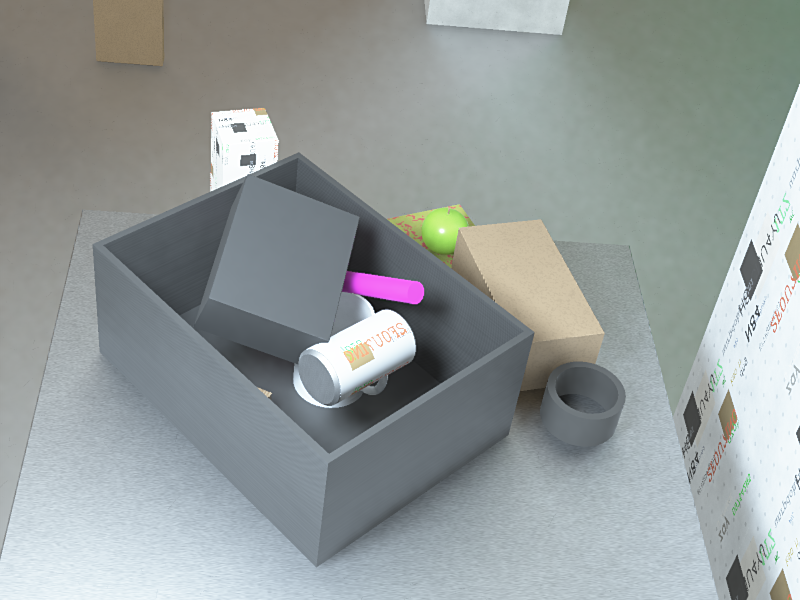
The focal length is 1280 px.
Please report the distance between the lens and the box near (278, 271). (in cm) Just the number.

138

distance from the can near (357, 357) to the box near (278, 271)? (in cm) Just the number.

13

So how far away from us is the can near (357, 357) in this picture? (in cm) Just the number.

136

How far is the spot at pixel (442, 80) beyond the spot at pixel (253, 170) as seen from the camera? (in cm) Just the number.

189

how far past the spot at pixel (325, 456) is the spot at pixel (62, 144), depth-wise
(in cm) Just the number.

184

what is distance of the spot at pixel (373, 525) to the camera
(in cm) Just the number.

139

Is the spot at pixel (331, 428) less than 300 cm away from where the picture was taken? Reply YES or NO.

YES

